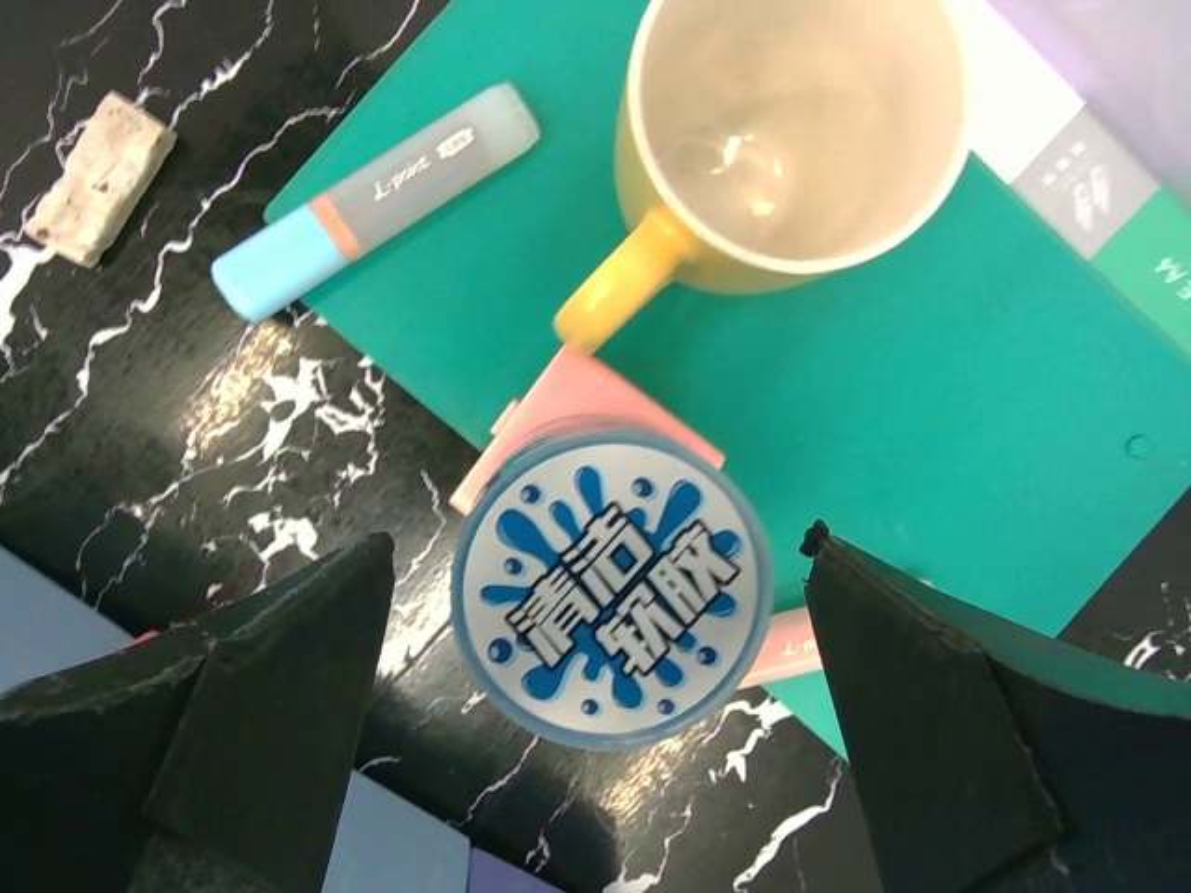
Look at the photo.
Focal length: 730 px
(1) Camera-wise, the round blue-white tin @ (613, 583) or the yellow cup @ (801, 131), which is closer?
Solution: round blue-white tin
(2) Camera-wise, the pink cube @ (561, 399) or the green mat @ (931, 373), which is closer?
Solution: pink cube
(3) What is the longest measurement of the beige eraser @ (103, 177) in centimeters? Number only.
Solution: 5.5
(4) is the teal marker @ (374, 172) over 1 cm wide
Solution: Yes.
